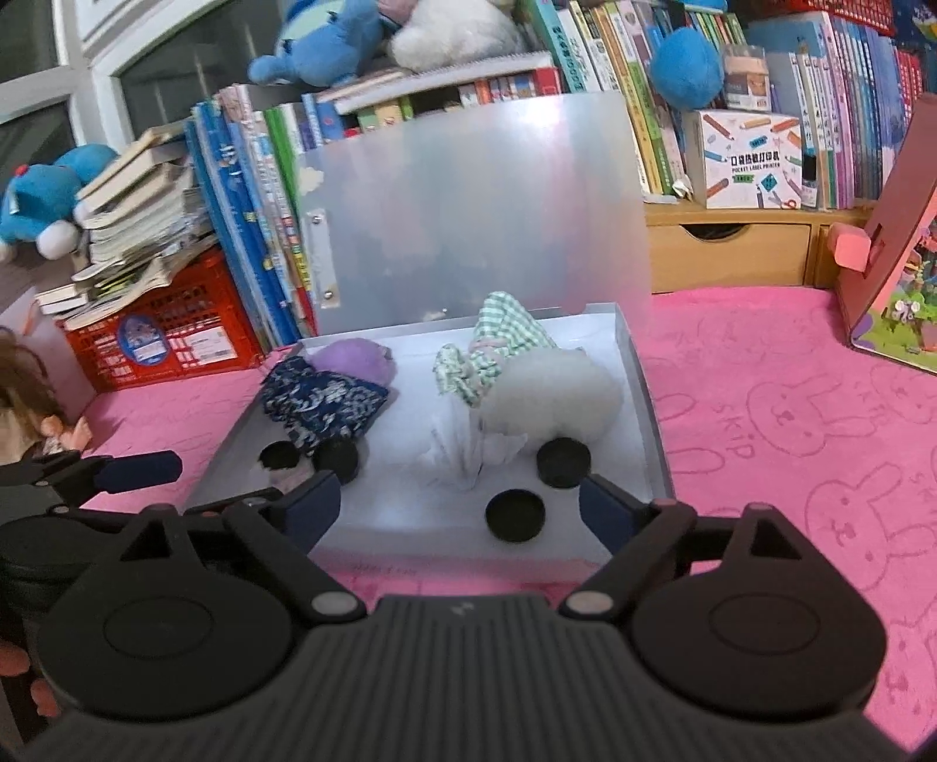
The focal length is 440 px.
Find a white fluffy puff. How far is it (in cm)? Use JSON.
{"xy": [544, 395], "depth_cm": 26.9}
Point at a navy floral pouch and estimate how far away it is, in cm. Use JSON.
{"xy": [317, 405], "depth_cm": 31.5}
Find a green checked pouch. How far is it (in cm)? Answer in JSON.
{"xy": [505, 329], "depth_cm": 31.6}
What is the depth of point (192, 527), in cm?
7.2
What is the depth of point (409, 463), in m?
0.292
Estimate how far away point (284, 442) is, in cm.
31.8
